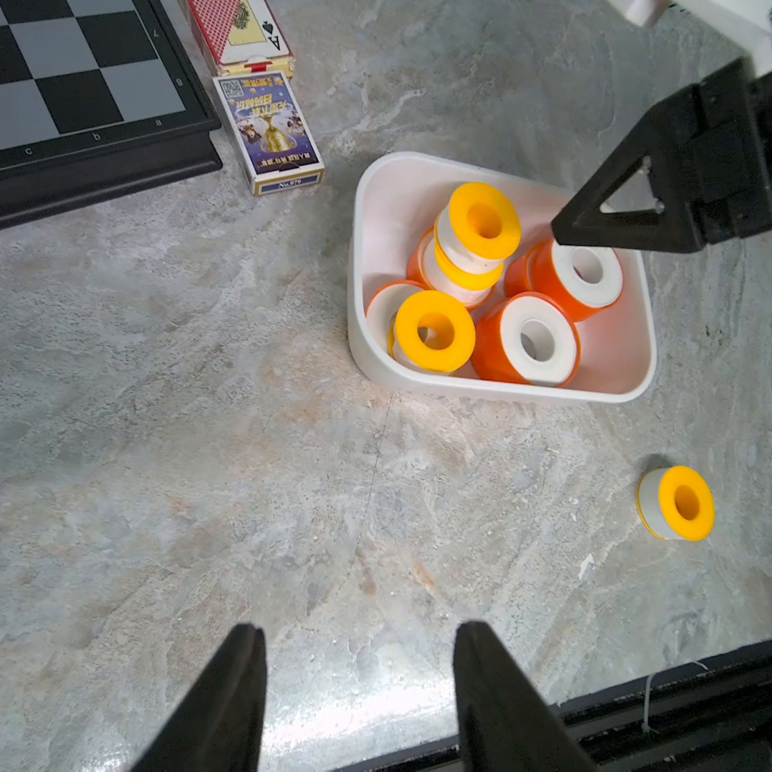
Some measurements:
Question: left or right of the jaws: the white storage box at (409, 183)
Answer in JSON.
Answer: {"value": "right"}

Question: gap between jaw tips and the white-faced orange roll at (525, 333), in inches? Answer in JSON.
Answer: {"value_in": 11.5}

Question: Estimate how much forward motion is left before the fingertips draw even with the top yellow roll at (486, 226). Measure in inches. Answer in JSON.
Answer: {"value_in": 11.2}

